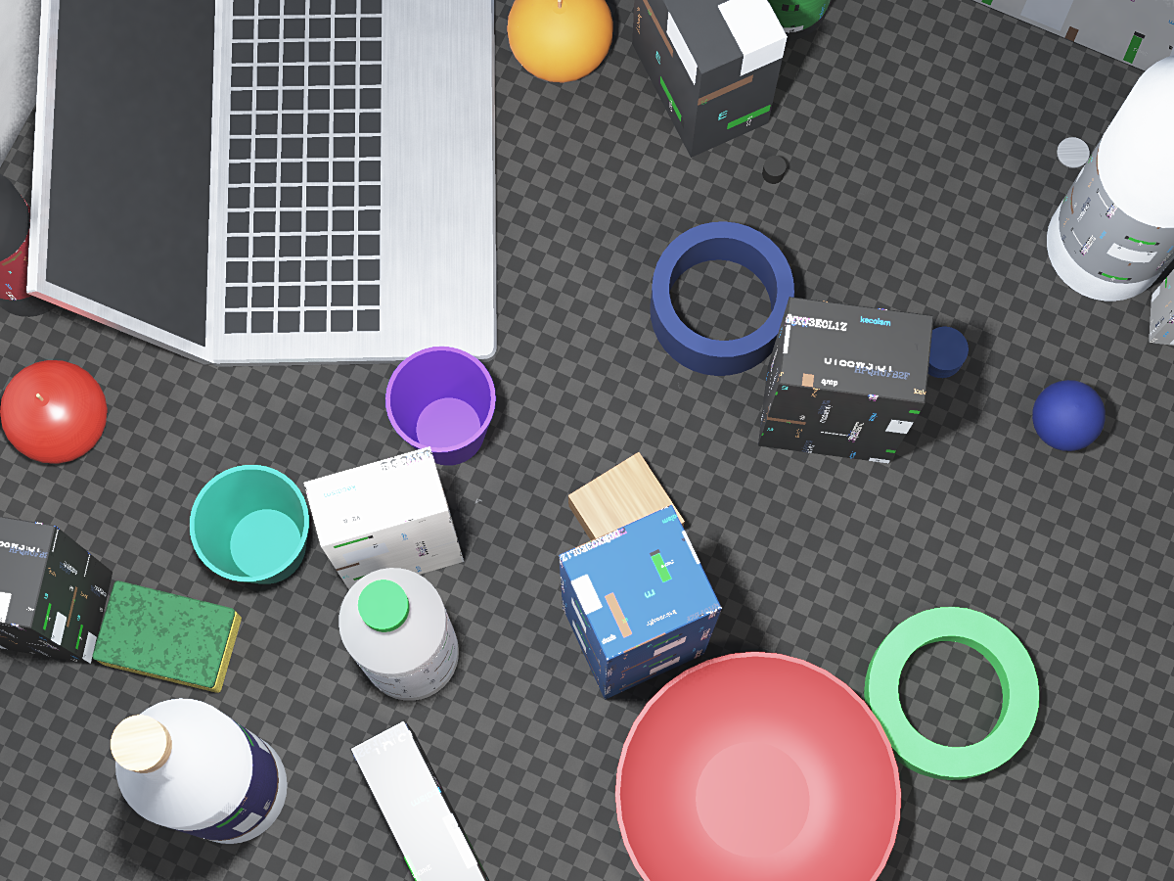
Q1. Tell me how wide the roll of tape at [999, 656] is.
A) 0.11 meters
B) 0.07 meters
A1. A)

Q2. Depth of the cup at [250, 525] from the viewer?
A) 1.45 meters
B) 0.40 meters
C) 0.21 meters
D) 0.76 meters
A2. A)

